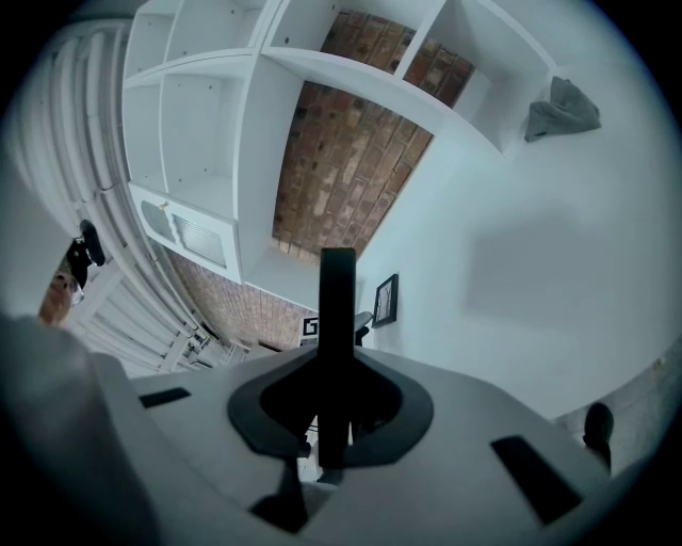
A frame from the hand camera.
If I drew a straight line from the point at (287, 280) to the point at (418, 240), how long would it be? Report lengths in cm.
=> Roughly 52.2cm in a straight line.
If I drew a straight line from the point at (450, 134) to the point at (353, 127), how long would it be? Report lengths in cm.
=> Roughly 29.9cm in a straight line.
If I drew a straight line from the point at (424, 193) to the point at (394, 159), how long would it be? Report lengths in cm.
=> Roughly 15.9cm in a straight line.
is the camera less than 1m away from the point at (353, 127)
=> Yes.
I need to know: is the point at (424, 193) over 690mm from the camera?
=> No.
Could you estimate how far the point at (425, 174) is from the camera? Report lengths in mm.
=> 415mm from the camera.
